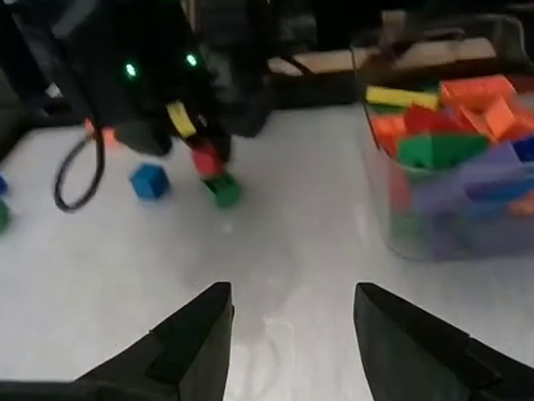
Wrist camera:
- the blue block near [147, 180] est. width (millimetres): 41
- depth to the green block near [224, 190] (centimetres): 44.2
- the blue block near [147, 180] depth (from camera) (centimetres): 46.0
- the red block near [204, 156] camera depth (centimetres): 42.7
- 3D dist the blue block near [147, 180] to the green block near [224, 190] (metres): 0.089
